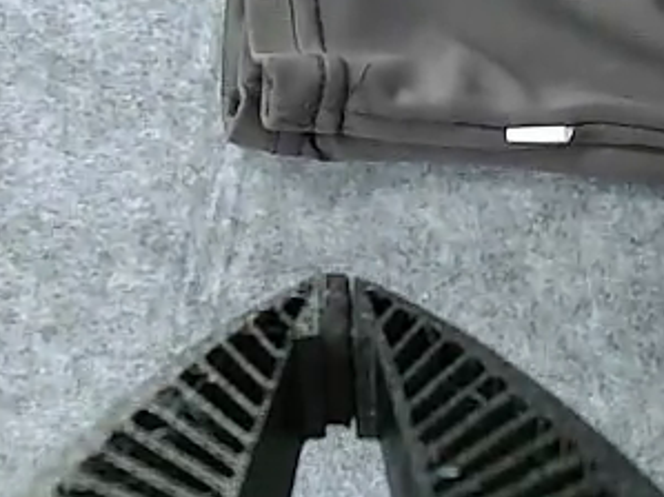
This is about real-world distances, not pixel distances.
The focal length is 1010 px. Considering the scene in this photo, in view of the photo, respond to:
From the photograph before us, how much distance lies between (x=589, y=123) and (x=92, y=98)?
0.131 metres

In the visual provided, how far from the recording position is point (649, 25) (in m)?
0.248

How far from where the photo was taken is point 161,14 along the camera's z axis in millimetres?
271

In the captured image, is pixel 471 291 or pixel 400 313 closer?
pixel 400 313

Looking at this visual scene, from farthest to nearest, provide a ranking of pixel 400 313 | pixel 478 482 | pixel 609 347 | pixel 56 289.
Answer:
pixel 56 289
pixel 609 347
pixel 400 313
pixel 478 482

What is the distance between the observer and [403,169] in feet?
0.839

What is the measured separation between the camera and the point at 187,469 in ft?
0.329

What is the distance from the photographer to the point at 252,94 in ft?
0.827

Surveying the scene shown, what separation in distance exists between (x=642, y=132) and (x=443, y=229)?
5.5 cm

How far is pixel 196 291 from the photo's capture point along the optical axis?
262 millimetres

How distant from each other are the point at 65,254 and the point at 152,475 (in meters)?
0.179

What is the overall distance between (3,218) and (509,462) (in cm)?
20.6

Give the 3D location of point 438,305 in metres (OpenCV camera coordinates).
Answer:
(0.026, 0.014, 0.251)

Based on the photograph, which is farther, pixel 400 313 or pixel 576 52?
pixel 576 52

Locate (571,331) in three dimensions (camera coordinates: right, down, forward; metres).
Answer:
(0.058, 0.020, 0.245)

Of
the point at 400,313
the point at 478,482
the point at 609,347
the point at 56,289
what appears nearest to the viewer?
the point at 478,482

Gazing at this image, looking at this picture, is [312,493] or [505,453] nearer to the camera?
[505,453]

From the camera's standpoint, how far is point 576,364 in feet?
0.800

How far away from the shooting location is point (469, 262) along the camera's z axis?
0.822 ft

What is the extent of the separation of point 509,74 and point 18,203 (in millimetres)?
133

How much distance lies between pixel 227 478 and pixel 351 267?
15.7cm

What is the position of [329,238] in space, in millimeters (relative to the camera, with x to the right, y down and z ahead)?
(-1, -3, 257)

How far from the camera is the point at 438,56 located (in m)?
0.257
